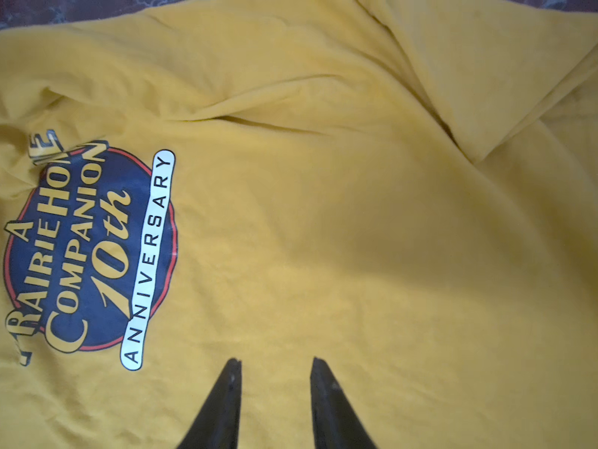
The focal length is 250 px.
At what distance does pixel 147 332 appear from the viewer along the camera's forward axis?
0.186 metres

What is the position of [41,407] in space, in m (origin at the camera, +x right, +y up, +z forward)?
(-0.214, -0.142, 0.187)

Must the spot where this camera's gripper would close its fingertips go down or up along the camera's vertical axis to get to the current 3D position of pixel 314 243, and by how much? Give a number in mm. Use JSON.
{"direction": "up", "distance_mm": 38}

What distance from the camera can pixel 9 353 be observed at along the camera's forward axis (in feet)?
0.633

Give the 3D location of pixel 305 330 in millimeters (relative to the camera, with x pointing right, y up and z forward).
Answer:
(4, -70, 179)

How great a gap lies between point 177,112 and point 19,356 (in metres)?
0.239

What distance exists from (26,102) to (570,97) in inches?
15.68

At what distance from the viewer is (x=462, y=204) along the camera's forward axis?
0.587 feet

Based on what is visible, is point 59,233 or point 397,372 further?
point 59,233

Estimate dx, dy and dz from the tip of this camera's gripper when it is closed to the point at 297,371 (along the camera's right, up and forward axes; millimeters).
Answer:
(9, -45, 83)

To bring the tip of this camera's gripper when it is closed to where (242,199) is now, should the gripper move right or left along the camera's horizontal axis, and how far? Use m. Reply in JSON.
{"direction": "left", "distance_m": 0.033}

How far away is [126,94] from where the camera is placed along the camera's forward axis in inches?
7.81

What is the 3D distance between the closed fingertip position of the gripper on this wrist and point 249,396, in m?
0.109

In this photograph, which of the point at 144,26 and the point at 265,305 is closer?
the point at 265,305

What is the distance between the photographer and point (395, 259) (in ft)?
0.586

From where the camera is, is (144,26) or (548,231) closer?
(548,231)

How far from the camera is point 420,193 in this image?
0.594 feet

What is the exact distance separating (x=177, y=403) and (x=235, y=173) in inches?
6.60

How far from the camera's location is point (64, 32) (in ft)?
0.599

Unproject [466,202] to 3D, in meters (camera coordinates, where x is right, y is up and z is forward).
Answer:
(0.109, 0.013, 0.179)

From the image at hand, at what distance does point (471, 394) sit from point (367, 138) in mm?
168

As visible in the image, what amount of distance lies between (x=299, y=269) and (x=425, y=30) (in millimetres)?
182

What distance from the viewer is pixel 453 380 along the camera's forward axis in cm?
17.1

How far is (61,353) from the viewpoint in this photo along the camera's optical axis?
190 mm

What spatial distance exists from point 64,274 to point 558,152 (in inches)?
14.62
